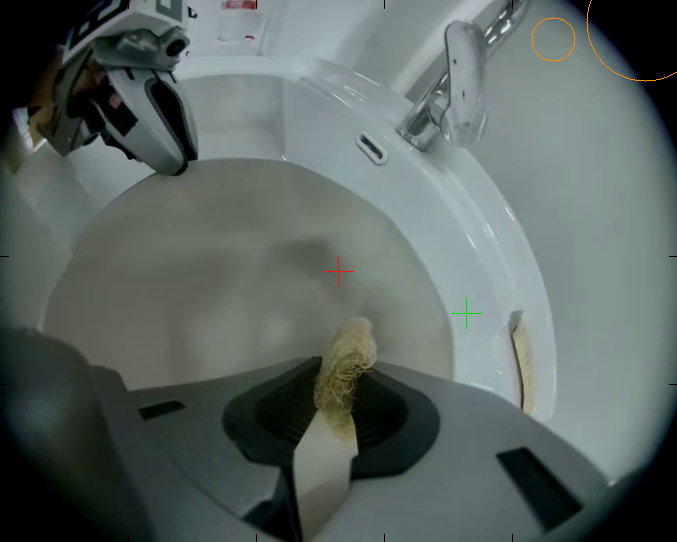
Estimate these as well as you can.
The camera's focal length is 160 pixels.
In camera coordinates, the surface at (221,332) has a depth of 13 centimetres.
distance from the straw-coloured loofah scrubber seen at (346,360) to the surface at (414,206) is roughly 15 centimetres
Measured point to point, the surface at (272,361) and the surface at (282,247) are 13 centimetres apart.
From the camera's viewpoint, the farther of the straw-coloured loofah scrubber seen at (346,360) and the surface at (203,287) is the surface at (203,287).
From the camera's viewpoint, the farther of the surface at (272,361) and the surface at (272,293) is the surface at (272,293).
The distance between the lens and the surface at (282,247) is 19 centimetres.
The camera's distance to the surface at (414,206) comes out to 14 centimetres.
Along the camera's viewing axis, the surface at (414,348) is 13 centimetres out.
